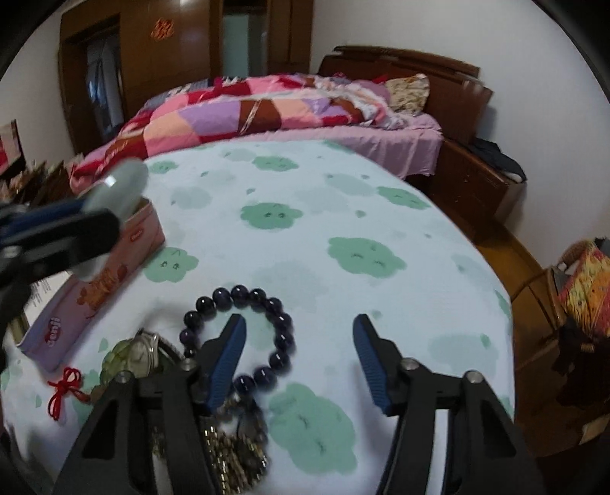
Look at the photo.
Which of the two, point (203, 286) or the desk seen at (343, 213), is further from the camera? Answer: the desk seen at (343, 213)
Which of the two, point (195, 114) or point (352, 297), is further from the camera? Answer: point (195, 114)
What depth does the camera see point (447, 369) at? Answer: 4.9 inches
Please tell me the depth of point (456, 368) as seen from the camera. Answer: 4.9 inches
